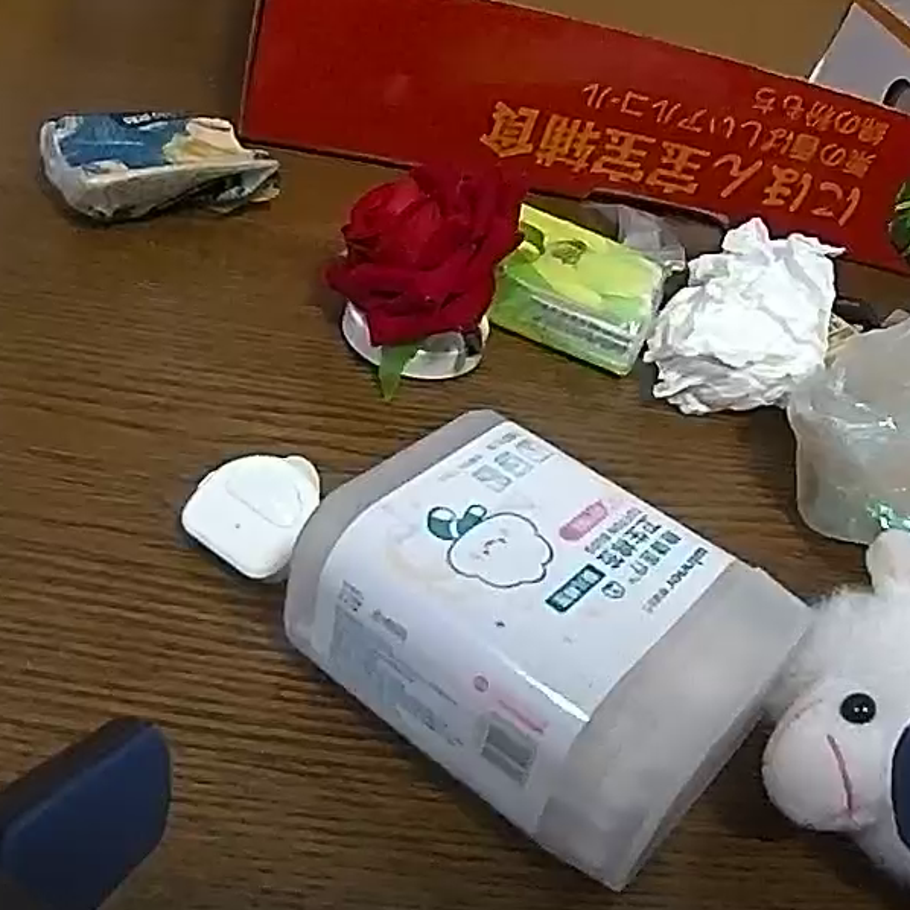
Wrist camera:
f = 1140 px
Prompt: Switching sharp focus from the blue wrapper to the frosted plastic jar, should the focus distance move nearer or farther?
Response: Nearer

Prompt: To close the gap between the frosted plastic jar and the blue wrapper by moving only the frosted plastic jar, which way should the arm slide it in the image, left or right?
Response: Left

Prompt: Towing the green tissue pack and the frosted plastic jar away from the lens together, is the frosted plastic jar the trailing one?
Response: Yes

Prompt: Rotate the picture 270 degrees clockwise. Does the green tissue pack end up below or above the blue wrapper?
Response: Above

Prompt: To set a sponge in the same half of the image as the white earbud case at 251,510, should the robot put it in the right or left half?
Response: Left

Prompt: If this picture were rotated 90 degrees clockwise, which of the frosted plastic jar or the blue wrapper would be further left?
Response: The frosted plastic jar

